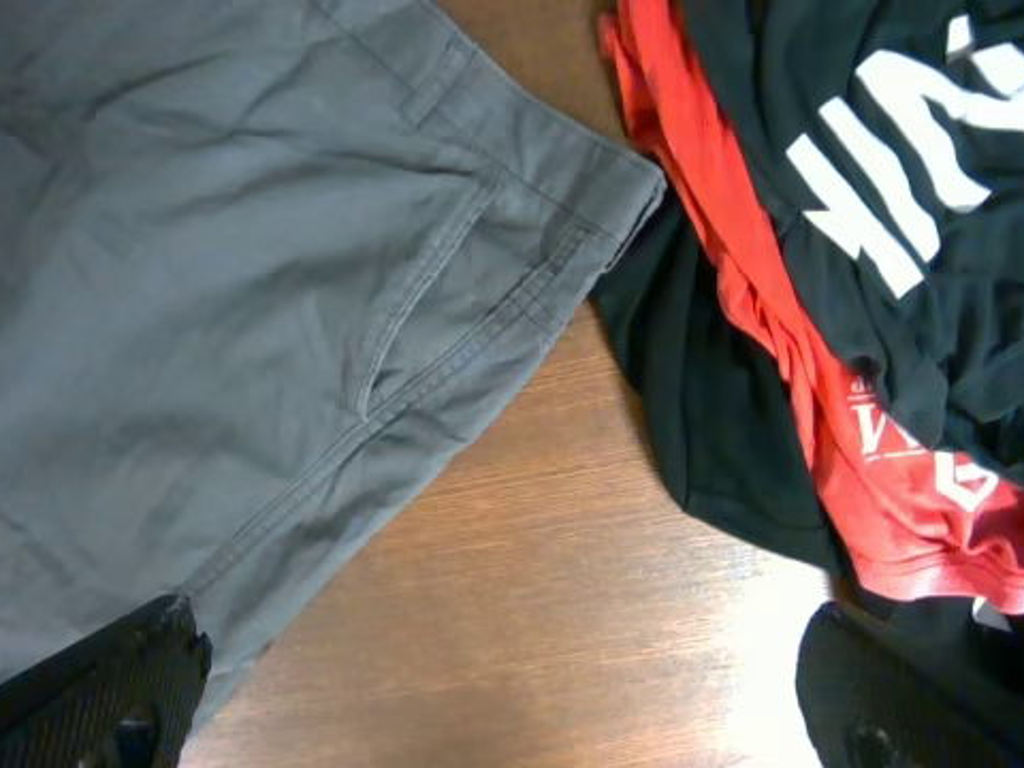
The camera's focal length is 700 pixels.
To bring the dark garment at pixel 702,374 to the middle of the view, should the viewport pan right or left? right
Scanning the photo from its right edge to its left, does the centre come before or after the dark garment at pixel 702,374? after
